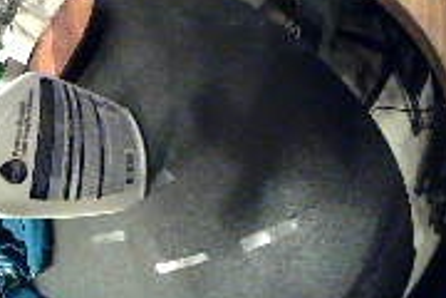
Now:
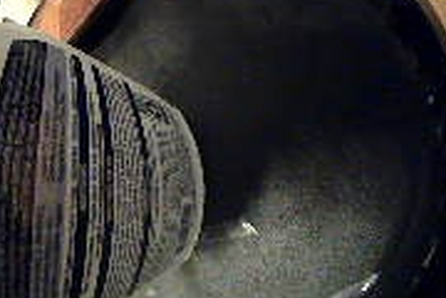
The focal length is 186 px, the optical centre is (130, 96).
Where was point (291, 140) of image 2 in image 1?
[195, 114]
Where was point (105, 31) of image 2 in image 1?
[87, 62]
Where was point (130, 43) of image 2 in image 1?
[103, 70]
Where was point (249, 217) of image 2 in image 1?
[175, 166]
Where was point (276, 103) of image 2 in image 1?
[185, 93]
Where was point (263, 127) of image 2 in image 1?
[178, 109]
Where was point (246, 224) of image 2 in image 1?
[175, 172]
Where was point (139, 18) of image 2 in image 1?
[108, 50]
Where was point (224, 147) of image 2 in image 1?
[157, 126]
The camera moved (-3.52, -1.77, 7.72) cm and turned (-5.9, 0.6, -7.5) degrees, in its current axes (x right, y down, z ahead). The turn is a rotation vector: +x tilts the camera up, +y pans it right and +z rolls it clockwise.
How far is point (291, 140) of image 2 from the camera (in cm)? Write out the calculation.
Match in image 1: (195, 114)
Lens distortion: too large to triangulate
Depth by eye ~ 8.0 cm
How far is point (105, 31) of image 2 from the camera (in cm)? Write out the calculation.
Match in image 1: (87, 62)
Lens distortion: small
With the camera's turn undone = (87, 62) rotated by (5.9, -0.6, 7.5) degrees = (90, 36)
Disparity in x = 90 - 105 = -15 px
Pixels from centre = 90 - 130 = -40 px
Depth = (focal length * move right - pixels from centre * move ahead) / disparity = (186 * (-3.52) - (-40) * 7.72) / (-15) = (-654.72 - (-308.8)) / (-15) = -345.92 / (-15) = 23.1 cm
